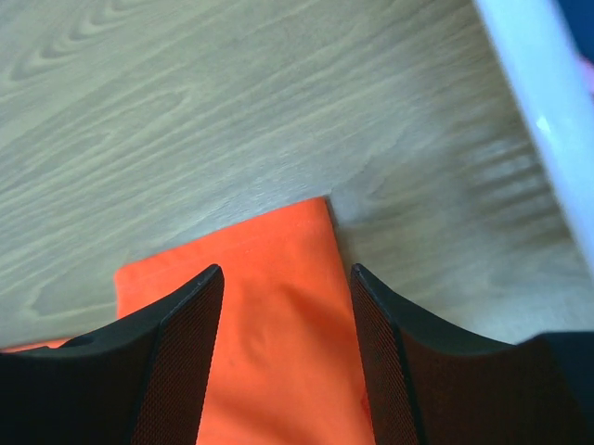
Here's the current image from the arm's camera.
Please find the distance between the orange cloth @ [288, 387] and the gripper's fingertips. Use millimetres. Number only. -> 76
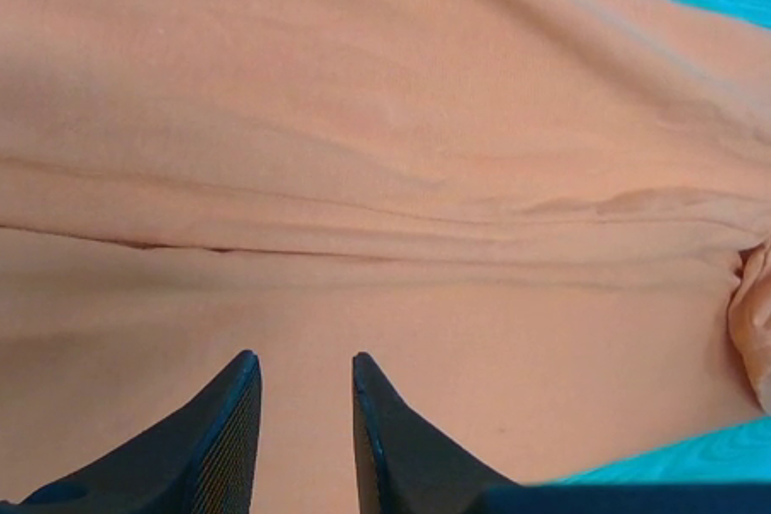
Please find the distance between the wrinkled orange cloth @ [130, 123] and the gripper's fingertips. Use millimetres. Number only. -> 79
